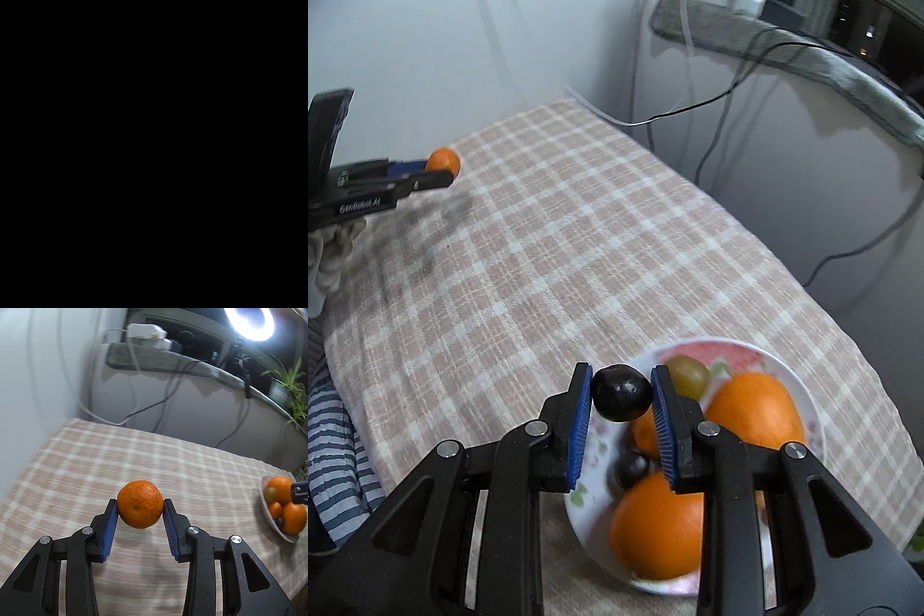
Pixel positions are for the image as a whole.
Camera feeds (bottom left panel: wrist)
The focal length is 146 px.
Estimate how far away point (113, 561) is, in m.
0.127
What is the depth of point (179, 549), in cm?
6.6
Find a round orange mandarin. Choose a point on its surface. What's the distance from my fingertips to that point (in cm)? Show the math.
Where the fingertips would meet: at (140, 503), depth ≈ 13.1 cm
Round orange mandarin: at (140, 504), depth ≈ 10.4 cm
Forward = object depth - fingertip depth = 10.4 - 13.1 = -2.7 cm
Right of the fingertips ≈ 0.0 cm
Down from the fingertips ≈ -0.6 cm
Total distance = √(forward² + right² + down²) = √((-2.7)² + 0.0² + (-0.6)²) = 2.8 cm
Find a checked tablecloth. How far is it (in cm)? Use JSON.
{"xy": [72, 474], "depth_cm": 20.3}
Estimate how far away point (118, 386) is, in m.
0.397
